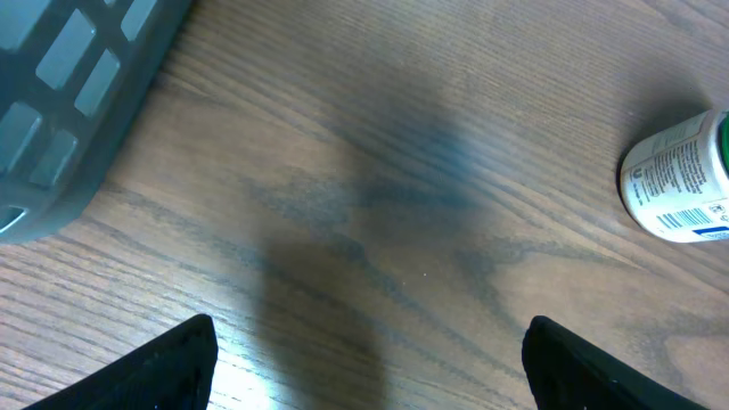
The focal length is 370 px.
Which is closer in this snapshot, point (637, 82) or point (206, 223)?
point (206, 223)

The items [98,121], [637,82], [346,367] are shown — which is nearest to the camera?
[98,121]

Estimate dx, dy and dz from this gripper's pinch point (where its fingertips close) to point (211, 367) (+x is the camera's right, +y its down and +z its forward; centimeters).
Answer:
(-4.1, 1.0, 0.5)

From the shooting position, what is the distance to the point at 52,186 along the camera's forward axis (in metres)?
0.14

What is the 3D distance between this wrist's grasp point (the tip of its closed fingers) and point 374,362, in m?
0.10

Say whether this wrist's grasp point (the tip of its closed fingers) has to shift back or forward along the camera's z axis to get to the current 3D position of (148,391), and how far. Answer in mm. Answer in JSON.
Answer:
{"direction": "back", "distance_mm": 24}

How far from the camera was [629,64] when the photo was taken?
0.799ft

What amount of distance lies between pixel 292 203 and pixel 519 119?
14.4cm

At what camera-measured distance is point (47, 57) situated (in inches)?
4.88

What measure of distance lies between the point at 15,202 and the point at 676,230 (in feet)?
0.99

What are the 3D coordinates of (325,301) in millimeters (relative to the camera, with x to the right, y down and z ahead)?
(-21, 48, 184)

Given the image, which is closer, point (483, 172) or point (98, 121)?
point (98, 121)

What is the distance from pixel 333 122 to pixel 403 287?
0.10 metres

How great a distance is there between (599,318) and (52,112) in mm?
270

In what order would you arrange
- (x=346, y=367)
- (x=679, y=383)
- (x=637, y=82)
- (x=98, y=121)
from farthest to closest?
(x=637, y=82) → (x=679, y=383) → (x=346, y=367) → (x=98, y=121)

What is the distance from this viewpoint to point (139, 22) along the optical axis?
157mm

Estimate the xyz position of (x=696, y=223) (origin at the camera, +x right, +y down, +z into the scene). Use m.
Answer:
(0.169, 0.009, 0.188)

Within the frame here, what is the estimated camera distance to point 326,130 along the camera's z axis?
202 millimetres

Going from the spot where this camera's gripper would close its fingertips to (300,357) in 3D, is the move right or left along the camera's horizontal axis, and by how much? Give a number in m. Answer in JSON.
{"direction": "left", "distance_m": 0.031}

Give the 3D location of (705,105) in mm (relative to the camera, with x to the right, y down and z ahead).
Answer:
(227, -67, 246)

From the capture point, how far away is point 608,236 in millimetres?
216

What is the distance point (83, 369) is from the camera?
162 millimetres

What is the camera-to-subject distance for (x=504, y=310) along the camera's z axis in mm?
198

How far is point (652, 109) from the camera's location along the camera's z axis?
0.24 m

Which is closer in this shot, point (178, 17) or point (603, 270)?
point (178, 17)

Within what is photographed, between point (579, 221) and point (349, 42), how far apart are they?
17.0 cm

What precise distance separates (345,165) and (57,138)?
0.400 feet
